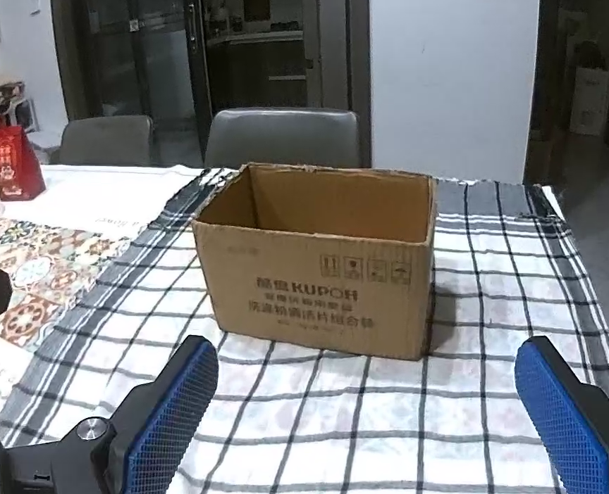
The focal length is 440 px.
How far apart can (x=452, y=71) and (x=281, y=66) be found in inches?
95.31

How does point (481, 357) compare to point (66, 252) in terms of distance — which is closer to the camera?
point (481, 357)

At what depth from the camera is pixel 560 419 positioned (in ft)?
0.274

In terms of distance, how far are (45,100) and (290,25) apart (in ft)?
7.716

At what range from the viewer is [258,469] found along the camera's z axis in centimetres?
35.3

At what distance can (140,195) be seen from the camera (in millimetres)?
874

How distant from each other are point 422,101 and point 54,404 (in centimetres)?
145.6

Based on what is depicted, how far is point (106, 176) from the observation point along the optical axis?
0.992m

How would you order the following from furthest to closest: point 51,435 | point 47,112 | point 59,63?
point 47,112
point 59,63
point 51,435

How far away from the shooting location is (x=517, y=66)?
50.78 inches

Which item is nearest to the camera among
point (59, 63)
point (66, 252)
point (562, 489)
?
point (562, 489)

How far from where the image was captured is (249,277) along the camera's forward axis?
17.27 inches

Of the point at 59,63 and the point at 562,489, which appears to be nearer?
the point at 562,489

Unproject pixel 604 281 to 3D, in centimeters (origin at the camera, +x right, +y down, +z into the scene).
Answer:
(124.5, 16.9, 150.8)

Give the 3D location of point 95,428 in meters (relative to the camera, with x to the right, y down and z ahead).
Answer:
(-0.046, 0.039, 0.081)

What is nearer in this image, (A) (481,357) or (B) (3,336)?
(A) (481,357)

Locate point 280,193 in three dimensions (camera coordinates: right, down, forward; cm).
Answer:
(-3.1, -6.6, 54.5)

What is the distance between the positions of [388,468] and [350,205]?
0.305 meters

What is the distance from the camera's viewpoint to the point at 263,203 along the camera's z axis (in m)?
0.561

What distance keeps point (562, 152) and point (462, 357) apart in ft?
9.691

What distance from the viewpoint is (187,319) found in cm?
53.4

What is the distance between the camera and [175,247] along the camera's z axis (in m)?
0.686

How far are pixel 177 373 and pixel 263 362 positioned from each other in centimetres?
37.6
